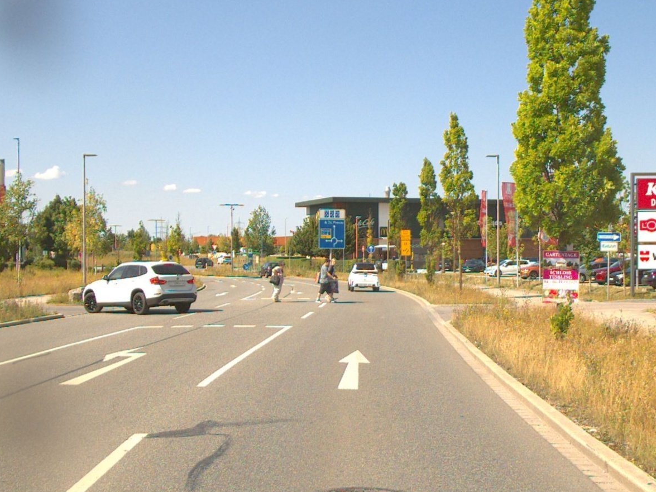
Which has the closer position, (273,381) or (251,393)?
(251,393)

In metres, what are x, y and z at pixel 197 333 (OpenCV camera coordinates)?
(-2.76, 1.75, 19.14)

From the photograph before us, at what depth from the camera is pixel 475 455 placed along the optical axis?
7008mm

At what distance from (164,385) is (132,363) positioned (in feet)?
8.48

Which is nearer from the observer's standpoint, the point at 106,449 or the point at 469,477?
the point at 469,477

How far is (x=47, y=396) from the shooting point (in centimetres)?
1026

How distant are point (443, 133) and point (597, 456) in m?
29.6

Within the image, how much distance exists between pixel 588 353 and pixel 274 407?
414 cm

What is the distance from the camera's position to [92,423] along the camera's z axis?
338 inches

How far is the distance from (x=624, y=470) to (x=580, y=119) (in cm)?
931

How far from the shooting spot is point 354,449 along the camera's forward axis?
7.30m

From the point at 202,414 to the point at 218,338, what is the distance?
8741mm

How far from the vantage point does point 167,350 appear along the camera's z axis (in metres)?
15.4

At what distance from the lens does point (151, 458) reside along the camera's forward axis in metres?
6.97

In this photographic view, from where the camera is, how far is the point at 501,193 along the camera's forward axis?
189ft

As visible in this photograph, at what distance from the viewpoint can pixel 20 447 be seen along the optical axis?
742cm

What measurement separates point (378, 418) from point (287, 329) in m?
11.6

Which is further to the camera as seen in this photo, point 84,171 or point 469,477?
point 84,171

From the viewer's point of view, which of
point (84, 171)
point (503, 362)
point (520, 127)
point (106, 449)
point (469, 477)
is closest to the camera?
point (469, 477)

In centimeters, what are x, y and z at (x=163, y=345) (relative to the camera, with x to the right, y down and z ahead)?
(-297, 172, 1628)

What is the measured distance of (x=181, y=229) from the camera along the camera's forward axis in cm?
7576

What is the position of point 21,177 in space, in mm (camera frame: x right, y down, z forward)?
(-14953, -3166, 44428)

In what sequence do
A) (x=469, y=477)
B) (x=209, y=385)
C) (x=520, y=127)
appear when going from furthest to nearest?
(x=520, y=127) > (x=209, y=385) > (x=469, y=477)
